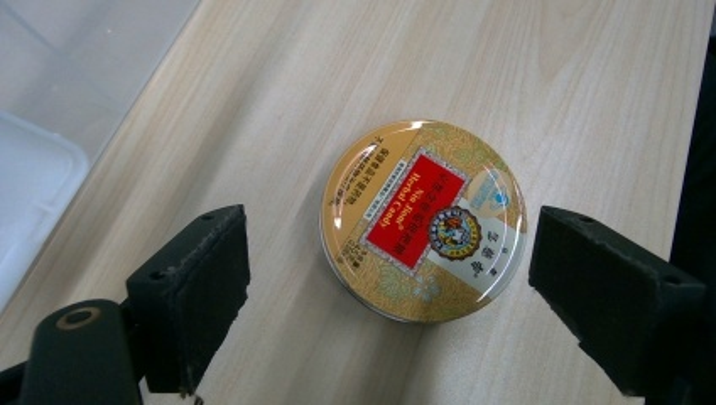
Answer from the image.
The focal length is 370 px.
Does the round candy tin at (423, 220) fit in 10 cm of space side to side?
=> yes
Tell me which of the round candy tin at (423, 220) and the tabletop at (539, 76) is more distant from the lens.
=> tabletop
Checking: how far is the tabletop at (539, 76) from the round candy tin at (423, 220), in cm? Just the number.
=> 10.0
